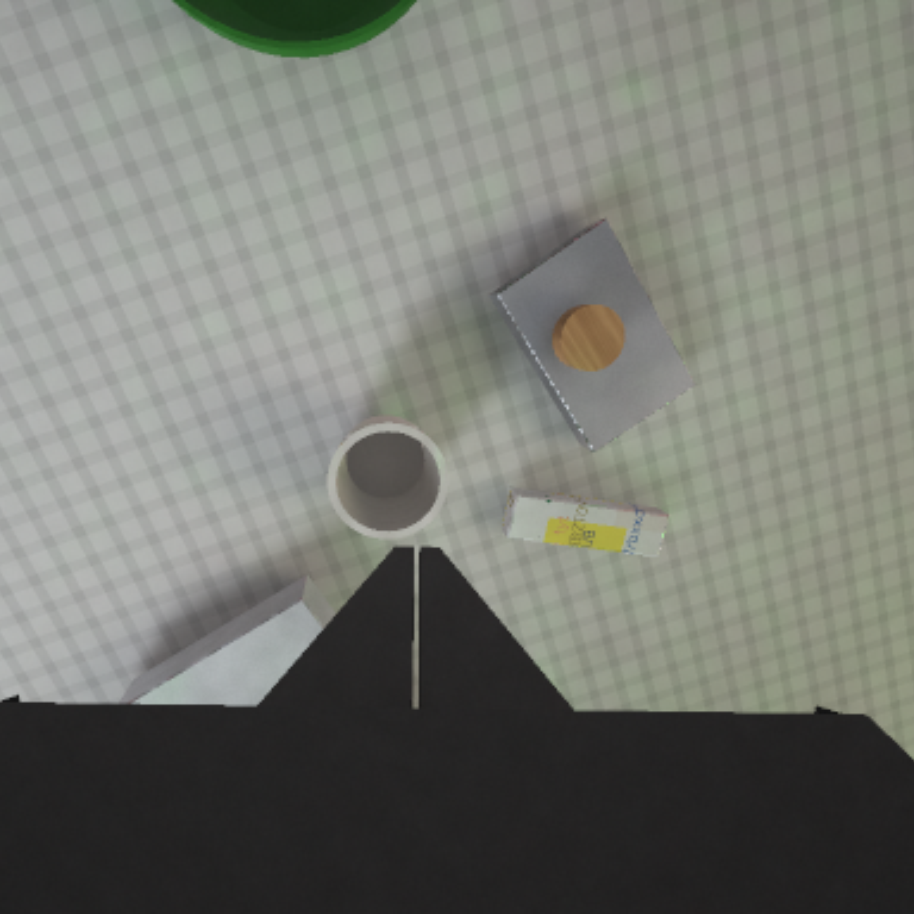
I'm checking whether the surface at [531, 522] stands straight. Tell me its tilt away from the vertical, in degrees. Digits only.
90
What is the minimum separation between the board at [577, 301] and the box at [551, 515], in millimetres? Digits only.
21
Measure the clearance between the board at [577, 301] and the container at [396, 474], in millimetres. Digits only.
48
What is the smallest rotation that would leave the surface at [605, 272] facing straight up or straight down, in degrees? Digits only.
0
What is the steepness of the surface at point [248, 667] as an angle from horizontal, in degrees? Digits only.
0
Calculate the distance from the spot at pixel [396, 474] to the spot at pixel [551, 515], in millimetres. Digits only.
63
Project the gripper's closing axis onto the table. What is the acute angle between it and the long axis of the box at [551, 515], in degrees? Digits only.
9
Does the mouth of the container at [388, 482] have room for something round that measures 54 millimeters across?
No
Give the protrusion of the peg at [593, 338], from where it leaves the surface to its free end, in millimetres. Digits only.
10
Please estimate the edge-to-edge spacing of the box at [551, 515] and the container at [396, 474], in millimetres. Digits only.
33
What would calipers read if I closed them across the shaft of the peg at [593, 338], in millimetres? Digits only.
23
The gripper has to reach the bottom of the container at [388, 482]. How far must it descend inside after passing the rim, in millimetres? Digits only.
29
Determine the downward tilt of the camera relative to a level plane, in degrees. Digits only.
74
